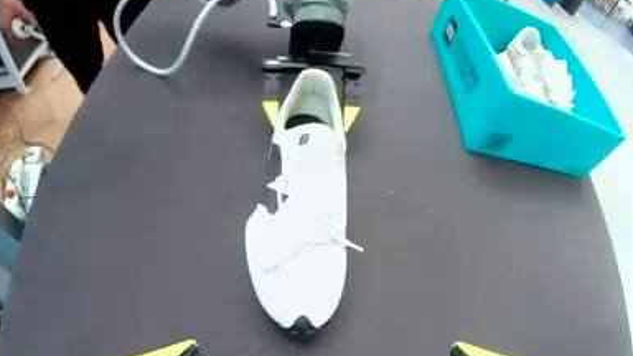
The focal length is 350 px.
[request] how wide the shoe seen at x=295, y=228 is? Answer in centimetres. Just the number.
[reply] 10.5
